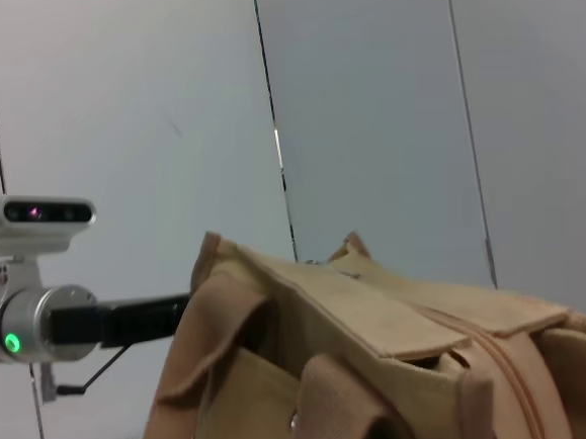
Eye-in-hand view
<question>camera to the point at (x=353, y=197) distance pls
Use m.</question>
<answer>0.810 m.</answer>
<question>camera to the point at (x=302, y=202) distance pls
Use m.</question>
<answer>0.929 m.</answer>
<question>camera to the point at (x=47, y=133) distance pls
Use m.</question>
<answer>0.814 m.</answer>
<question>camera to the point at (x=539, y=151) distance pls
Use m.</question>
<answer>0.550 m.</answer>
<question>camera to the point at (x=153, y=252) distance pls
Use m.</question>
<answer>0.883 m.</answer>
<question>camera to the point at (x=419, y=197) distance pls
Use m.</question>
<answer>0.697 m.</answer>
